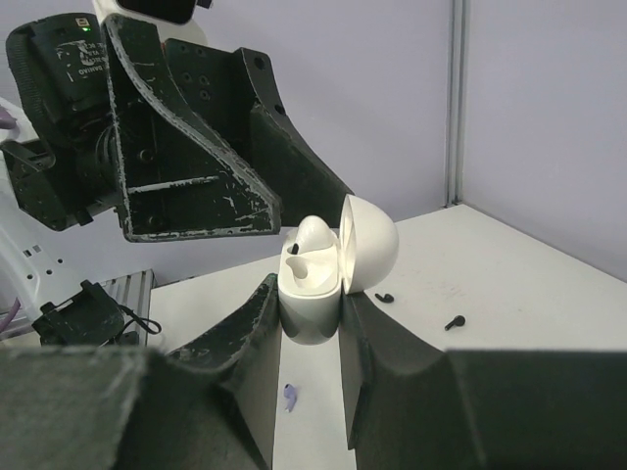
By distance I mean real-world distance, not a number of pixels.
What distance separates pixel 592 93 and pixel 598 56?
50 mm

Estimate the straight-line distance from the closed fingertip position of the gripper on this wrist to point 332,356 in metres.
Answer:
0.39

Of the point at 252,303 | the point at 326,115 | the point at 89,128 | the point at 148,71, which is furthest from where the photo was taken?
the point at 326,115

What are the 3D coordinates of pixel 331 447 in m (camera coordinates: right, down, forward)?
(0.017, 0.219, 0.395)

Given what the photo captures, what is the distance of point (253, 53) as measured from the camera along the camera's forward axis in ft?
0.70

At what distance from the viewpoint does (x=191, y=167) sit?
159 millimetres

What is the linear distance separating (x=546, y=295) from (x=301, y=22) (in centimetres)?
61.8

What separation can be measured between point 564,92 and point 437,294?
383mm

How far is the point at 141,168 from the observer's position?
0.17m

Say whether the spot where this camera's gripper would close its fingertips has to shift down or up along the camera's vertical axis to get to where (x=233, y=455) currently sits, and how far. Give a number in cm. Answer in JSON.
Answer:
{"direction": "down", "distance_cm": 2.1}

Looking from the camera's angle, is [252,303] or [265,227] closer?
[252,303]

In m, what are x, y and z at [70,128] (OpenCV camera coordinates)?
(-0.156, -0.070, 0.241)

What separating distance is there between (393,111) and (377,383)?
2.725 feet

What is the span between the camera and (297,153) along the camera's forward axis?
7.17 inches

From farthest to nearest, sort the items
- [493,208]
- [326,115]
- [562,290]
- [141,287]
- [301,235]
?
[493,208], [326,115], [141,287], [562,290], [301,235]

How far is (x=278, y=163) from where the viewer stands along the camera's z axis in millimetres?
191

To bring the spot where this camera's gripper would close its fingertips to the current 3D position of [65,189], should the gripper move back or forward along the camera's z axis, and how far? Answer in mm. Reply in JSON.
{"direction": "forward", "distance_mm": 115}

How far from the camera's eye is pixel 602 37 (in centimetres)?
53.4

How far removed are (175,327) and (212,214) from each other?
0.51 m

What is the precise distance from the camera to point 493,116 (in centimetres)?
76.0

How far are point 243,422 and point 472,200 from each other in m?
0.92

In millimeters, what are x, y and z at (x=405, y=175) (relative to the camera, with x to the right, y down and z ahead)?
(212, -146, 898)

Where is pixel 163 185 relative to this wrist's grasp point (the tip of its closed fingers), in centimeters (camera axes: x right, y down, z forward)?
(-6.8, -4.1, 2.3)

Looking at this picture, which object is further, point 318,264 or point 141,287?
point 141,287

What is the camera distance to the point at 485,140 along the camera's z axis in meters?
0.80

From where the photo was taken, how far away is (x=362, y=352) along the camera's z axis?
79mm

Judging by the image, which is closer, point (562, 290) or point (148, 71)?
point (148, 71)
